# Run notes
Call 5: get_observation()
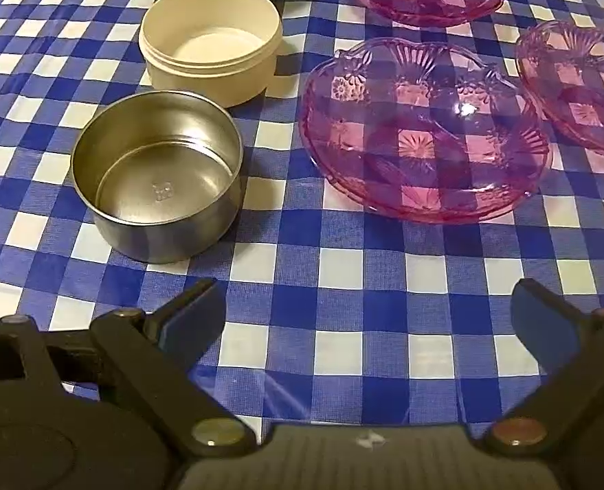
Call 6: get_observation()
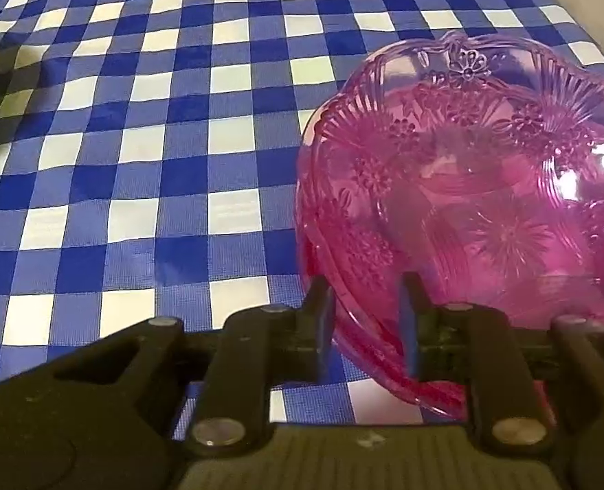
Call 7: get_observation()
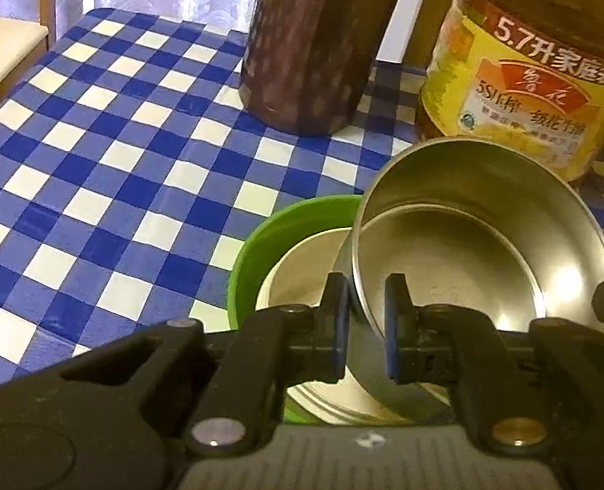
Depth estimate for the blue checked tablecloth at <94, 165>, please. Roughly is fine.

Approximately 36 centimetres.

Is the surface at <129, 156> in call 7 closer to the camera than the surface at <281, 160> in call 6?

No.

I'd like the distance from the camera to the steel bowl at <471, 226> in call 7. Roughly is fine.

Approximately 21 centimetres.

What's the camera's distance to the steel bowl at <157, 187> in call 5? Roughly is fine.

Approximately 35 centimetres.

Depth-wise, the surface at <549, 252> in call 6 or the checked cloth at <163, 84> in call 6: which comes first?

The surface at <549, 252> in call 6.

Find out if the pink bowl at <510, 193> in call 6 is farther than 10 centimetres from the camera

Yes.

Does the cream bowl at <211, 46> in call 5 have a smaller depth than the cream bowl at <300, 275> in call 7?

No.

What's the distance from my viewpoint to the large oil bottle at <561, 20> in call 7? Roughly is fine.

Approximately 28 centimetres.

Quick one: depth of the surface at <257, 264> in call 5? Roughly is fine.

Approximately 32 centimetres.

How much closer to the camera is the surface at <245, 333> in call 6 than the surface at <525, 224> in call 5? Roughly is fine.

25 centimetres.

